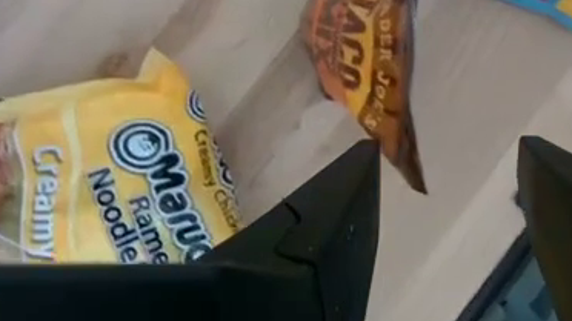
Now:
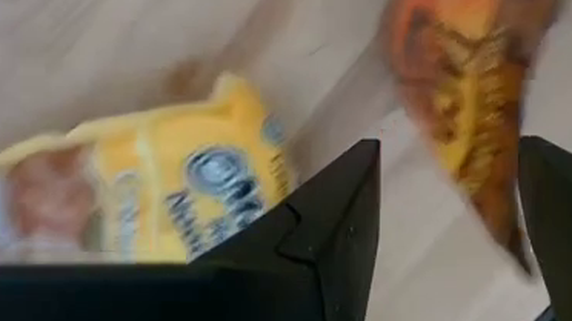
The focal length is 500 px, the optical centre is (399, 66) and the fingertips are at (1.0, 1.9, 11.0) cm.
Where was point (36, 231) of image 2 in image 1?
out of view
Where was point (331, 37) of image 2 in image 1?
[257, 31]
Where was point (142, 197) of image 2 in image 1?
[62, 173]
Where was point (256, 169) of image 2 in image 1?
[180, 144]
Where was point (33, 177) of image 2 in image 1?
out of view
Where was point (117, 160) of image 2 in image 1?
[39, 136]
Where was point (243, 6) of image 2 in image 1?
out of view
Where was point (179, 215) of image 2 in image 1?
[100, 192]
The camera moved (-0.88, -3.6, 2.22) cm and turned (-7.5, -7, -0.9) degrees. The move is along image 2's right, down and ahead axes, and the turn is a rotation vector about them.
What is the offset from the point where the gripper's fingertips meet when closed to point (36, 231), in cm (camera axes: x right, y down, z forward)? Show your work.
Match in image 1: out of view, so can't triangulate
Estimated depth ~ 18.0 cm
Right of the camera ~ -13.3 cm
Down from the camera ~ 6.0 cm
Offset = (right, down, depth) - fingertips = (-13.3, 6.0, 18.0) - (1.0, 1.9, 11.0) = (-14.3, 4.1, 7.0) cm
Would the fingertips close on that exact spot? no
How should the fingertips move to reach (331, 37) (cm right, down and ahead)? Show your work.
Match in image 1: (257, 31)
Lens distortion: small
With the camera's turn undone = (257, 31) rotated by (7.5, 7, 0.9) degrees = (320, -36)
Shift in y = -36 - 37 = -73 px
Pixels from centre = -36 - 66 = -102 px
Depth = (focal length * move down - pixels from centre * move ahead) / shift = (500 * (-3.6) - (-102) * 2.22) / (-73) = (-1800 - (-226.44)) / (-73) = -1573.56 / (-73) = 21.6 cm
Right of the camera = (x - centre x) * depth / focal length = (331 - 399) * 21.6 / 500 = -2.9 cm
Down from the camera = (y - centre y) * depth / focal length = (37 - 66) * 21.6 / 500 = -1.3 cm
Offset = (right, down, depth) - fingertips = (-2.9, -1.3, 21.6) - (1.0, 1.9, 11.0) = (-3.9, -3.2, 10.6) cm
Would the fingertips close on that exact spot? no
